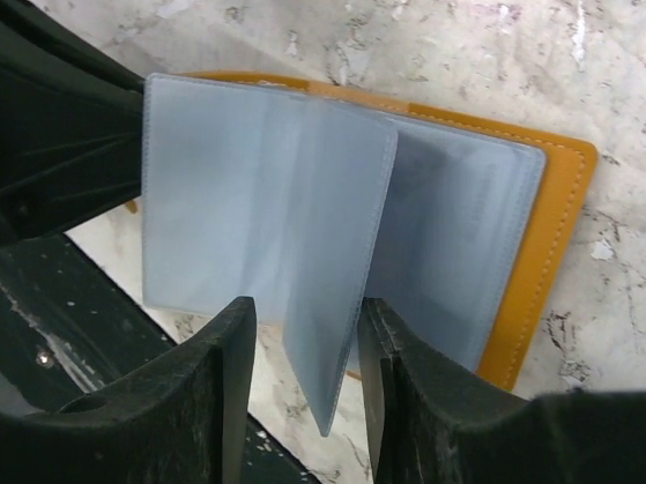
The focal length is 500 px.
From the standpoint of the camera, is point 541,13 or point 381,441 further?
point 541,13

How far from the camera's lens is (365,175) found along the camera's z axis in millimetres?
136

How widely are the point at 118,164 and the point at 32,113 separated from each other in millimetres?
30

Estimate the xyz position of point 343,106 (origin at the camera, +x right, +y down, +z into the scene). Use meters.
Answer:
(0.006, -0.041, 0.151)

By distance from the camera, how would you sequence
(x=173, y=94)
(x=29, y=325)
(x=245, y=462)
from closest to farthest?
(x=173, y=94) → (x=245, y=462) → (x=29, y=325)

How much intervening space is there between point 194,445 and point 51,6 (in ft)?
0.799

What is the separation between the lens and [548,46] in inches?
5.72

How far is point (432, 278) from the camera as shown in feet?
0.544

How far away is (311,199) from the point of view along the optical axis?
16.7 cm

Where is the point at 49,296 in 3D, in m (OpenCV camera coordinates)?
(-0.158, 0.031, 0.290)

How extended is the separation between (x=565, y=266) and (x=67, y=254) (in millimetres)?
247

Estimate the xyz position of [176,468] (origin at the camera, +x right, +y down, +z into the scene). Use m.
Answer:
(-0.020, 0.031, 0.069)

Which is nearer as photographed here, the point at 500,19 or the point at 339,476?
the point at 500,19

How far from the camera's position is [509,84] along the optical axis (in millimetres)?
152

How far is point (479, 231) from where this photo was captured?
15.6cm

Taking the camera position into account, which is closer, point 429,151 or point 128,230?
point 429,151

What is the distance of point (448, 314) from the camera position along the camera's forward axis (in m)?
0.166

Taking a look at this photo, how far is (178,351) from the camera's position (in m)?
0.099

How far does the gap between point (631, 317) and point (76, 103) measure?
0.180 metres

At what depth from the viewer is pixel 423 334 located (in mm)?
171

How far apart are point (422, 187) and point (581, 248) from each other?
0.052 m

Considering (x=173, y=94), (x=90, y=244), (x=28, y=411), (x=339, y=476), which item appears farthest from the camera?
(x=28, y=411)
